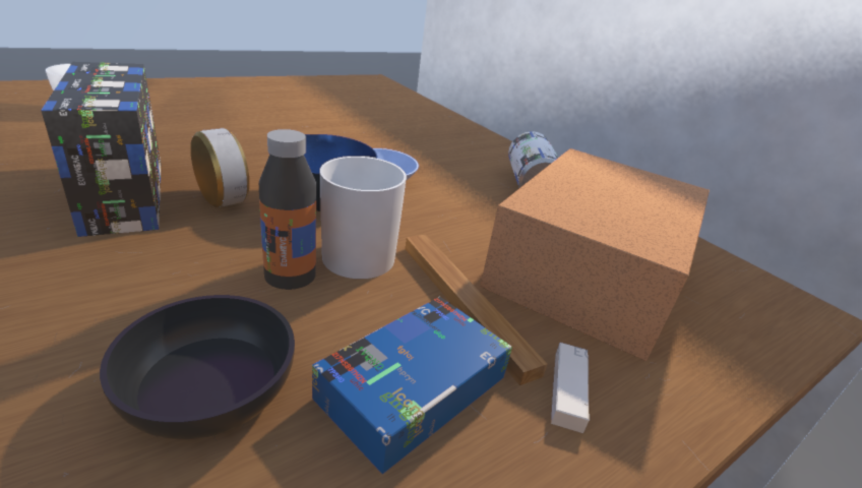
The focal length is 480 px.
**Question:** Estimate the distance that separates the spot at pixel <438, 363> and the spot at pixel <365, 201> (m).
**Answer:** 0.162

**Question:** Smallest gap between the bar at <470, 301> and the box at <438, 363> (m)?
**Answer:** 0.008

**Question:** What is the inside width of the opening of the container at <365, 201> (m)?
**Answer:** 0.076

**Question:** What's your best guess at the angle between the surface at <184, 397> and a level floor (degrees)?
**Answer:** 0

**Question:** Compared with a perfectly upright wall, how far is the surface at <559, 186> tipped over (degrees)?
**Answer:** 90

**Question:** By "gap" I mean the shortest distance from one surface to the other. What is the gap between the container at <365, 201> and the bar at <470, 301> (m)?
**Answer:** 0.017

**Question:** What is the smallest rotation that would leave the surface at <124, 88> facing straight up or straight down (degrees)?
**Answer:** 0

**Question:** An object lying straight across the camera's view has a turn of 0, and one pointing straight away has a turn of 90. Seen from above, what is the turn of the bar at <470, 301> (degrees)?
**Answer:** 62

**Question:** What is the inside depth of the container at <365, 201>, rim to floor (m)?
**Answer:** 0.091

